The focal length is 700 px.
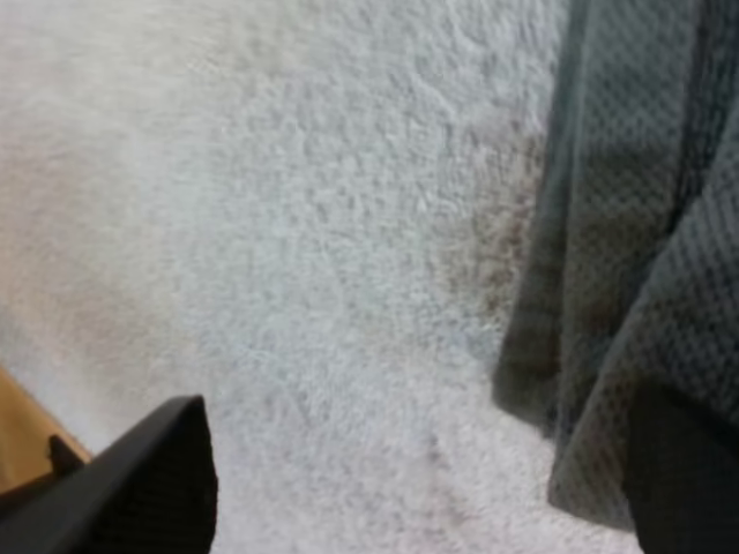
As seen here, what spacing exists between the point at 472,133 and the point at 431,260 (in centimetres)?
3.3

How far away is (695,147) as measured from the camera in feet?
0.401

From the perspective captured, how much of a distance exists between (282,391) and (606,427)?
127mm

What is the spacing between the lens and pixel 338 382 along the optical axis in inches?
8.13

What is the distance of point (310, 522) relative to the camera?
235mm

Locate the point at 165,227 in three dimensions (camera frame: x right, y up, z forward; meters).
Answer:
(-0.075, 0.021, 0.250)

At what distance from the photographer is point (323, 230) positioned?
0.195 m

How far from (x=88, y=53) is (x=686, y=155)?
21.6 centimetres

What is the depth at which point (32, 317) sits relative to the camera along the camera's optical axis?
35.4 cm

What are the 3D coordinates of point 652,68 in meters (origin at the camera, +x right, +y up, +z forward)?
(0.048, 0.038, 0.123)

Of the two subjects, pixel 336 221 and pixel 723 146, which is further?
pixel 336 221

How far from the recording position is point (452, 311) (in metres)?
0.171

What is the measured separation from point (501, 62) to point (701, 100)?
1.69 inches

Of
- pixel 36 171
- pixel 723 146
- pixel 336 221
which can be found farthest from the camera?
pixel 36 171

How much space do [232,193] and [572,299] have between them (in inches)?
4.68

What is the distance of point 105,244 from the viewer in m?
0.283

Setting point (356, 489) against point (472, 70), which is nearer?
point (472, 70)

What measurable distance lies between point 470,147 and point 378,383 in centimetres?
7.2

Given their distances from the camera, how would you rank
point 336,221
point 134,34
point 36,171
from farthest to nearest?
point 36,171
point 134,34
point 336,221

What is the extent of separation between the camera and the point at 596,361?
0.459 feet

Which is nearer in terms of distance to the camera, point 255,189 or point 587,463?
point 587,463

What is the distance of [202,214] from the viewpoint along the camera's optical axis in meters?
0.232

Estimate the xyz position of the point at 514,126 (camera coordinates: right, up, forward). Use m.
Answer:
(0.029, 0.034, 0.149)
